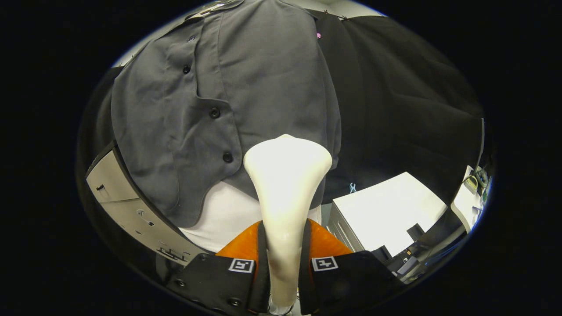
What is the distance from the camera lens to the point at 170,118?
0.540ft

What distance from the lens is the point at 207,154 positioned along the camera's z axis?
205 mm

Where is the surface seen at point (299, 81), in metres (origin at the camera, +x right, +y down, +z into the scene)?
(0.021, -0.134, 0.173)

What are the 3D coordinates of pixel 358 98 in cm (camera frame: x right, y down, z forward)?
(54.4, -54.8, 85.8)

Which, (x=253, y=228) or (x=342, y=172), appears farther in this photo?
(x=342, y=172)

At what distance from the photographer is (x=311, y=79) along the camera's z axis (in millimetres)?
174

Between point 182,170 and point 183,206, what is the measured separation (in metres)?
0.087

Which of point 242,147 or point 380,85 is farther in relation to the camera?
point 380,85

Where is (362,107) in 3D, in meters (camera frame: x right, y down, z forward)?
(0.586, -0.491, 0.898)

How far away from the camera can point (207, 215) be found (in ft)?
0.788

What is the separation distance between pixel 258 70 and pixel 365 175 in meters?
1.301

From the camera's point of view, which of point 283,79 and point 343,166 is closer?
point 283,79

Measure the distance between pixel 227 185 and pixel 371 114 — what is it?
3.568 ft

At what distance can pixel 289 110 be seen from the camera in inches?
7.57

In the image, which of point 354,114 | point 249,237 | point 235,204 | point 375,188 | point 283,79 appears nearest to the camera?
point 249,237

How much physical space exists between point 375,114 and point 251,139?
103.0 cm

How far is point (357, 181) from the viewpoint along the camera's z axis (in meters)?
1.263

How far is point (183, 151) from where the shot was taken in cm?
18.8

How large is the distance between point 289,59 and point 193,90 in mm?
151

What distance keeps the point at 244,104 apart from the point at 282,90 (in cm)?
5.9

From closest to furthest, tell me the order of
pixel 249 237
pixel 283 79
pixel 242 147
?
1. pixel 249 237
2. pixel 283 79
3. pixel 242 147

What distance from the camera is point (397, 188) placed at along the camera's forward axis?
23.85 inches

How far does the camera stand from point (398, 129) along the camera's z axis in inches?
29.33
